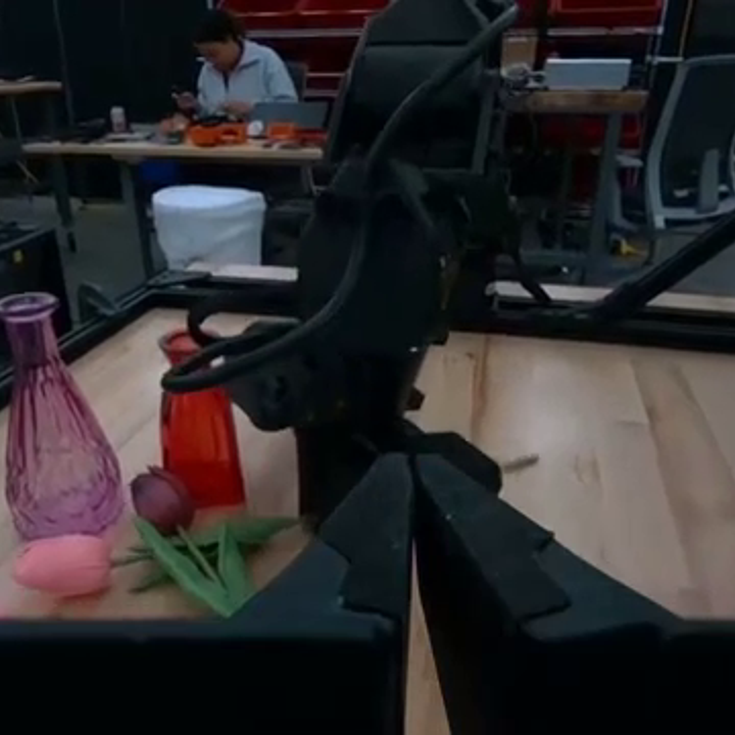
Suppose the pink vase located at (62, 466) is centered in the frame; which way should the camera turn to center the leaf located at (180, 568) instead, right or left?
[A] right [B] left
[A]
Once the image is turned upside down by a half-turn rotation, is the leaf located at (180, 568) on the left or right of the pink vase located at (62, 466)?
[A] right [B] left
[B]
If this picture were projected onto a translucent screen, which side would the red vase located at (199, 431) be on for someone watching from behind it: right or left?
[A] left [B] right
[B]
